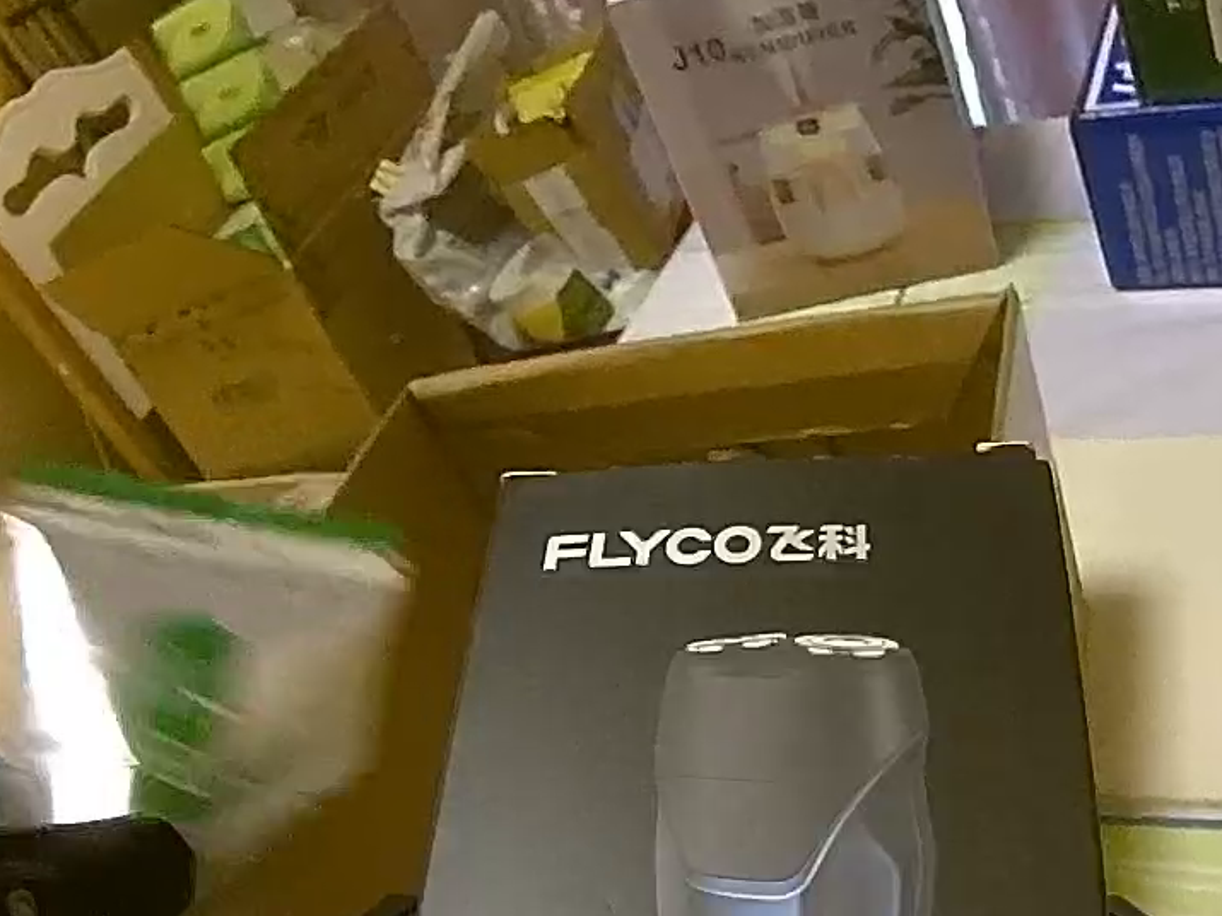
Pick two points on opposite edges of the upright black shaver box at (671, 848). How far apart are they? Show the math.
Real span ≈ 6.9 cm
Endpoints: (436, 832), (1101, 879)
Span in the image = √((1101 − 436)² + (879 − 832)²) = 667 px
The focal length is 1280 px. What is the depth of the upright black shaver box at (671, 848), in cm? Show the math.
Distance = focal length × real span ÷ span in the image = 1280 × 6.9 ÷ 667 = 13.2 cm
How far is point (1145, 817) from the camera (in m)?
0.368
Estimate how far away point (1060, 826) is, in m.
0.126
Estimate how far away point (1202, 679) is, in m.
0.396
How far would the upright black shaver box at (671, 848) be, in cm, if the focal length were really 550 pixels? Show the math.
Distance = focal length × real span ÷ span in the image = 550 × 6.9 ÷ 667 = 5.7 cm
